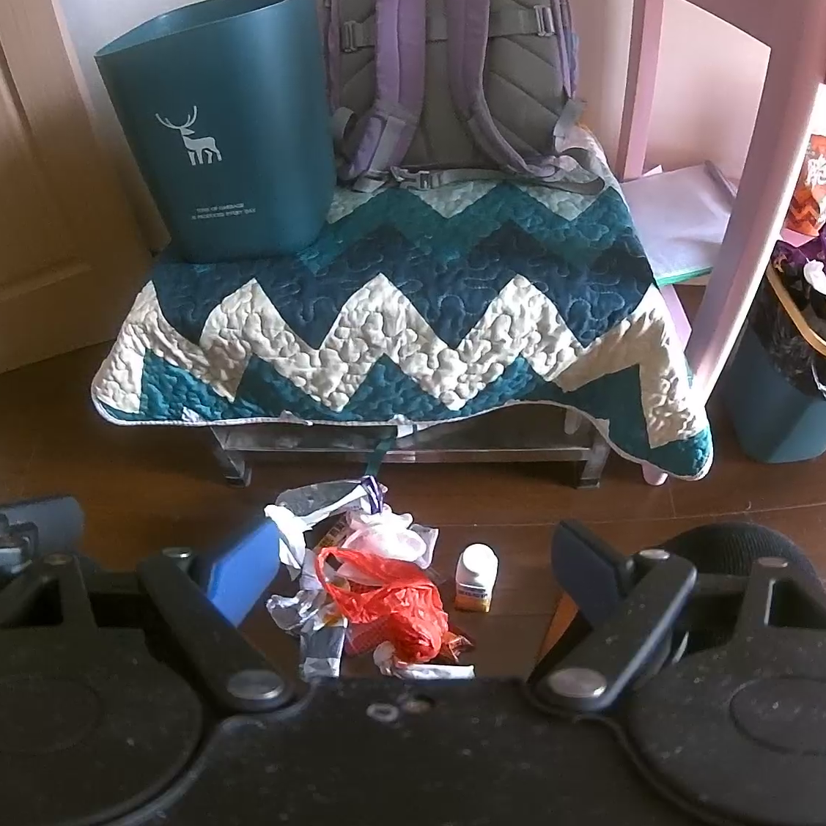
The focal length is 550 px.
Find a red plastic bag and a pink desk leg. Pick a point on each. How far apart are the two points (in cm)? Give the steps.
Red plastic bag: at (388, 601), depth ≈ 62.5 cm
Pink desk leg: at (753, 157), depth ≈ 39.9 cm
Gap in the image plane ≈ 58.2 cm
Depth gap = 62.5 − 39.9 = 22.6 cm
Straight-line distance = √(gap in the image plane² + depth gap²) = √(58.2² + 22.6²) = 62.4 cm
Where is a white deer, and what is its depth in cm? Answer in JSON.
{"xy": [202, 146], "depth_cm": 46.3}
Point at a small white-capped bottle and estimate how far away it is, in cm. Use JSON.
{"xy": [478, 575], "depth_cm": 61.1}
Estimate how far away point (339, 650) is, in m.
0.60
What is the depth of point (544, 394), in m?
0.65
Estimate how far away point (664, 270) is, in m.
0.68
